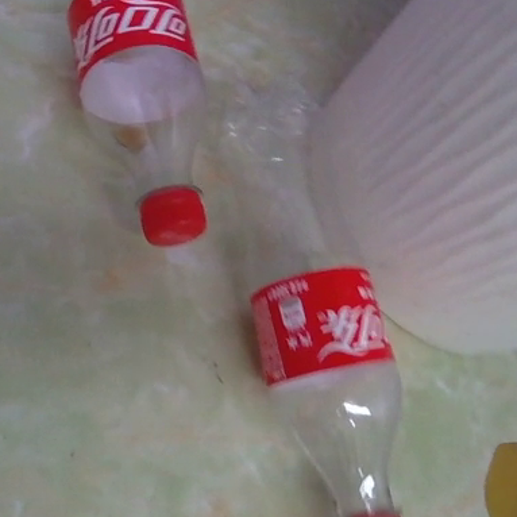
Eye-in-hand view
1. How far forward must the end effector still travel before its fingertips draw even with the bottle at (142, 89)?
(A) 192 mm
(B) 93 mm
(A) 192 mm
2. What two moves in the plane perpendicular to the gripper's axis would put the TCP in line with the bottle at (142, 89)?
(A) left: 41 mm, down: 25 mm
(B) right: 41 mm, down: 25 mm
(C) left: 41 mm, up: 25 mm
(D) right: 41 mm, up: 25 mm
(C) left: 41 mm, up: 25 mm
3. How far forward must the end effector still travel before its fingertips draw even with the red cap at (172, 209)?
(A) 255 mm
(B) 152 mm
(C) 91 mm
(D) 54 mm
(B) 152 mm
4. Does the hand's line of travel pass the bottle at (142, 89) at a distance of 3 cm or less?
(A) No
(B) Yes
(A) No
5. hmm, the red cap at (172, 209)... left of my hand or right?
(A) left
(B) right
(A) left
